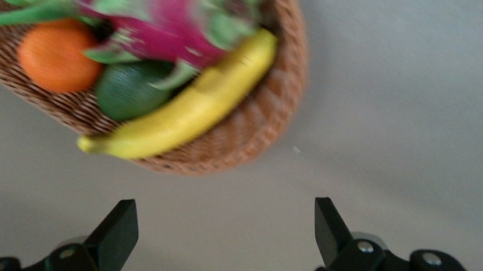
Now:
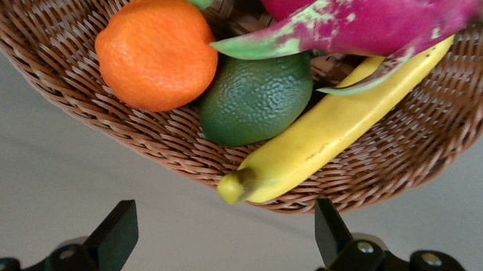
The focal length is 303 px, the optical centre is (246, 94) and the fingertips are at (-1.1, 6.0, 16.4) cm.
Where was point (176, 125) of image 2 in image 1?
[88, 105]
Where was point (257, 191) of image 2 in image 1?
[112, 148]
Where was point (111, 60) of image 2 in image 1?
[22, 60]
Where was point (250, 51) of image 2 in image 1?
[101, 57]
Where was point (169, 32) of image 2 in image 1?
[59, 44]
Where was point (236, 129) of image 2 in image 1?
[113, 109]
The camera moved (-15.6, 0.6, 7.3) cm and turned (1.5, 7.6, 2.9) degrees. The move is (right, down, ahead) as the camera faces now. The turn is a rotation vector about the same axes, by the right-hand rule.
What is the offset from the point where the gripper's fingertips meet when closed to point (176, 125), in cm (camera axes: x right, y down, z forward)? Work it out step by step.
In image 1: (88, 105)
Lens distortion: small
Without the rotation = (88, 105) rotated by (-1.5, -7.6, -2.9) degrees = (33, 124)
Parallax in x = 33 - 176 = -143 px
Pixels from centre = 33 - 246 = -213 px
Depth = (focal length · move right - pixels from centre · move ahead) / parallax = (303 · (-15.6) - (-213) · 7.3) / (-143) = (-4726.8 - (-1554.9)) / (-143) = -3171.9 / (-143) = 22.2 cm
Right of the camera = (x - centre x) · depth / focal length = (176 - 246) · 22.2 / 303 = -5.1 cm
Down from the camera = (y - centre y) · depth / focal length = (125 - 94) · 22.2 / 303 = 2.3 cm
From the fingertips = (right, down, depth) - fingertips = (-5.1, 2.3, 22.2) - (-1.1, 6.0, 16.4) = (-4.0, -3.7, 5.8) cm
Between the fingers? no
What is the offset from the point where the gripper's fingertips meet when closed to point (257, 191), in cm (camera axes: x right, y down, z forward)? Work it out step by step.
In image 1: (112, 148)
Lens distortion: small
Without the rotation = (112, 148) rotated by (-1.5, -7.6, -2.9) degrees = (63, 169)
Parallax in x = 63 - 257 = -194 px
Pixels from centre = 63 - 246 = -183 px
Depth = (focal length · move right - pixels from centre · move ahead) / parallax = (303 · (-15.6) - (-183) · 7.3) / (-194) = (-4726.8 - (-1335.9)) / (-194) = -3390.9 / (-194) = 17.5 cm
Right of the camera = (x - centre x) · depth / focal length = (257 - 246) · 17.5 / 303 = 0.6 cm
Down from the camera = (y - centre y) · depth / focal length = (191 - 94) · 17.5 / 303 = 5.6 cm
From the fingertips = (right, down, depth) - fingertips = (0.6, 5.6, 17.5) - (-1.1, 6.0, 16.4) = (1.7, -0.4, 1.1) cm
Between the fingers? maybe
